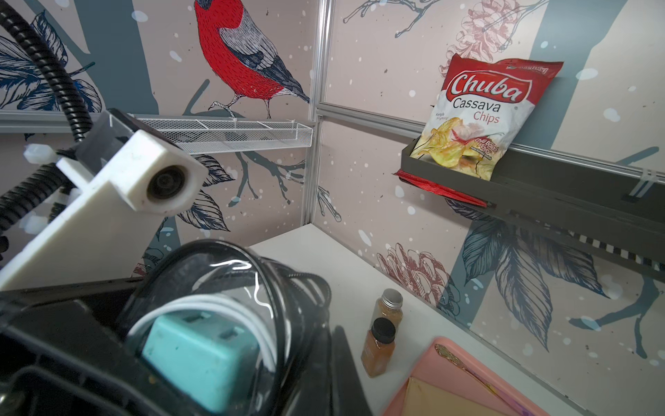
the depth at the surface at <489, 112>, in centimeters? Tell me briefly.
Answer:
The surface at <489, 112> sits 41.6 cm from the camera.
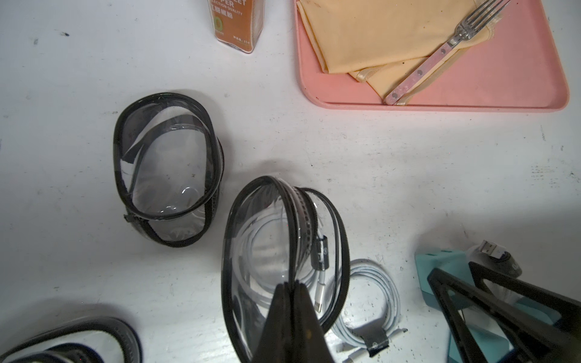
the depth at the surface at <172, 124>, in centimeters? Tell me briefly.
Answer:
The surface at <172, 124> sits 19.1 cm from the camera.
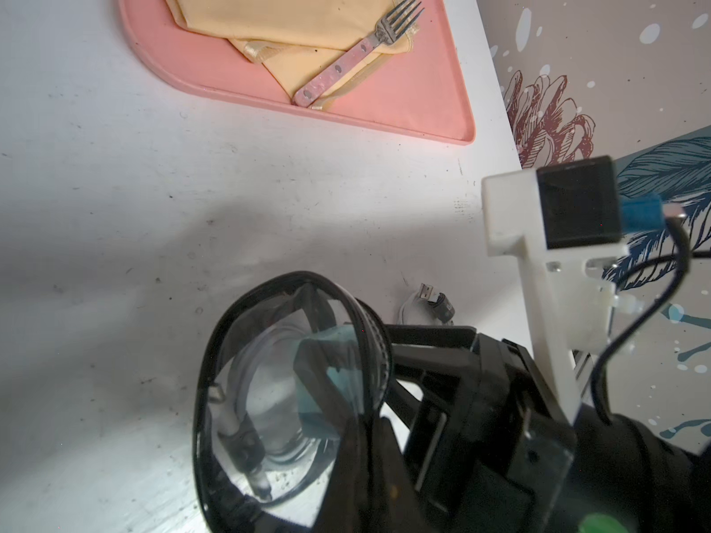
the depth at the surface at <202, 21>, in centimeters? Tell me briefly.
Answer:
The surface at <202, 21> sits 17.6 cm from the camera.
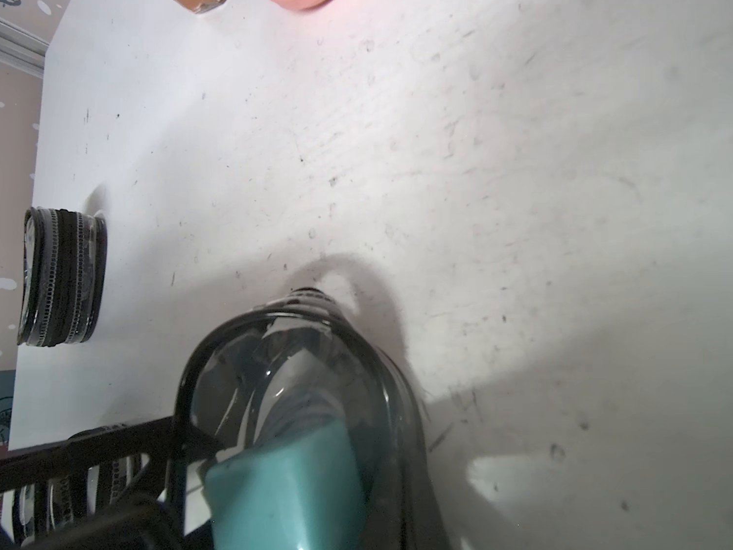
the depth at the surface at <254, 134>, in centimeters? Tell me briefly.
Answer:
The surface at <254, 134> sits 17.3 cm from the camera.
